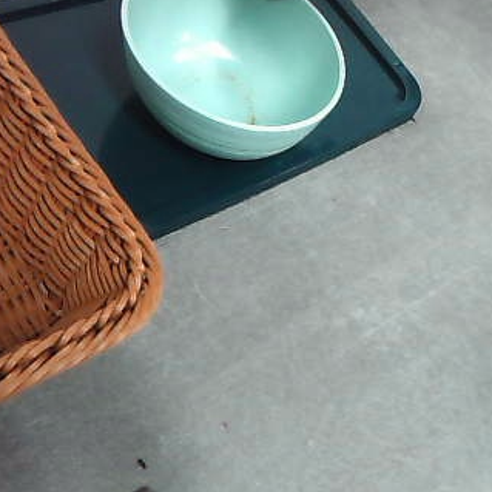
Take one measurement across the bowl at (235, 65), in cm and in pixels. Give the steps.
True size ≈ 12.1 cm
Edge pixels: (128, 62), (344, 62)
Size in pixels = 344 - 128 = 216 px
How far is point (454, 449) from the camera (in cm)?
38.7
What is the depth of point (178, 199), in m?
0.384
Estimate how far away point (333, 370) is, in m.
0.379
